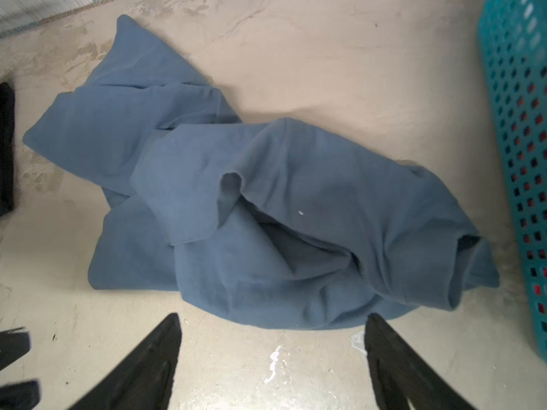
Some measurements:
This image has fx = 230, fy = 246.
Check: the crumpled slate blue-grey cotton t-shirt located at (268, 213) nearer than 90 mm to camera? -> No
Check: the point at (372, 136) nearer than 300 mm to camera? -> Yes
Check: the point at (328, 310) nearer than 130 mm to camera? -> No
